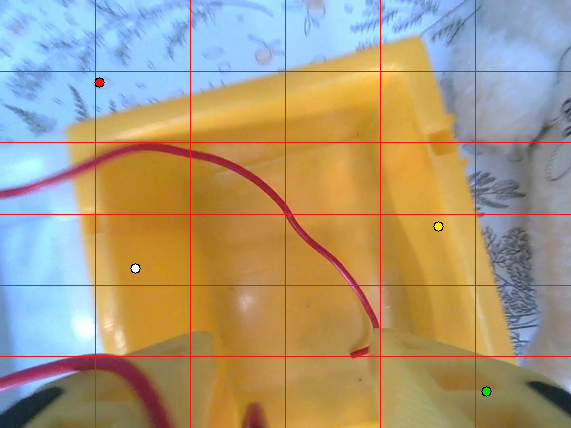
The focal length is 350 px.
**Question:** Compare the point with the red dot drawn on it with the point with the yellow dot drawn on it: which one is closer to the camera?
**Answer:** point with the yellow dot drawn on it

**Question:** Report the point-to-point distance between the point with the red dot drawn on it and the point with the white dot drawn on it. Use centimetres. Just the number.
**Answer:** 13.6

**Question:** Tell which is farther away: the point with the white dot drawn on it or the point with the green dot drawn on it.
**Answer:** point with the white dot drawn on it

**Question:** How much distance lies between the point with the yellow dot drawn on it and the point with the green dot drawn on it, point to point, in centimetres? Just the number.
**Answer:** 5.6

